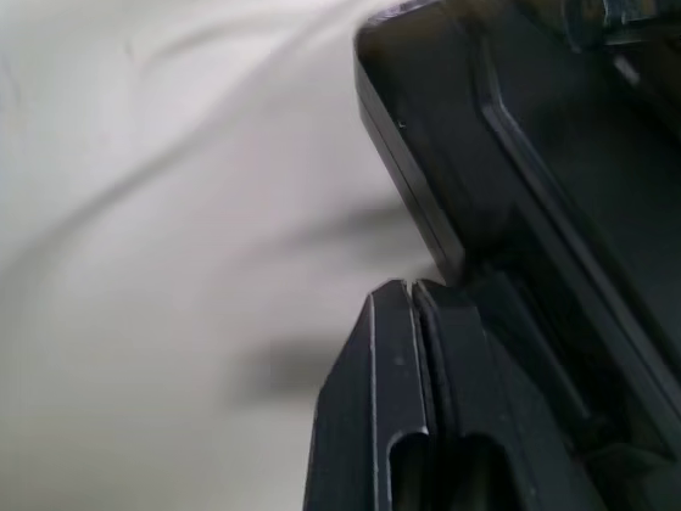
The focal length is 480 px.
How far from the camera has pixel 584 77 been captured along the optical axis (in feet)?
0.353

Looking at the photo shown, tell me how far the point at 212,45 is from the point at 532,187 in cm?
13.2

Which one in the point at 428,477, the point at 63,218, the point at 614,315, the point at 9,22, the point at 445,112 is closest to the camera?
the point at 428,477

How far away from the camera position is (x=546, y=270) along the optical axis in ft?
0.303

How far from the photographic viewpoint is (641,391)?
79 millimetres

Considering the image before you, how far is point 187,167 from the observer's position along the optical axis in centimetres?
15.5

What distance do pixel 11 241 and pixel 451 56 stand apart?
14.3 centimetres

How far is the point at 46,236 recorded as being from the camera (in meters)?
0.151

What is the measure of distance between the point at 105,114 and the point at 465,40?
4.88 inches

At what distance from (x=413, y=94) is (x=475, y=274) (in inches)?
1.82

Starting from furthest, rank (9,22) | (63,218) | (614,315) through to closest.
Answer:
(9,22)
(63,218)
(614,315)

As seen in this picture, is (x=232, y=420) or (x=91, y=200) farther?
(x=91, y=200)

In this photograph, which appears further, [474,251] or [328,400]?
[474,251]

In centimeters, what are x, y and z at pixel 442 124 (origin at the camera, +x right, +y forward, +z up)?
(2.3, 11.0, 3.0)

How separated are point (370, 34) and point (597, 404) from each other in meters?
0.100

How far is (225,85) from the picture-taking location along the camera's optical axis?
168 millimetres

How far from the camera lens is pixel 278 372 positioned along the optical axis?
0.404 ft

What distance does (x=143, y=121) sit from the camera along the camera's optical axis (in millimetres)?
165

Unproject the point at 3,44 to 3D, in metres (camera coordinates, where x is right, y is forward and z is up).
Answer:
(-0.133, 0.190, 0.083)

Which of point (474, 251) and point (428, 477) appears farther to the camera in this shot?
point (474, 251)

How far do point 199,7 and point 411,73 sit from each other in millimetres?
110

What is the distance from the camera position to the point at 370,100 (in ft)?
0.406

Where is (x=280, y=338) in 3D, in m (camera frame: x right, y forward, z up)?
(-0.016, 0.128, -0.022)
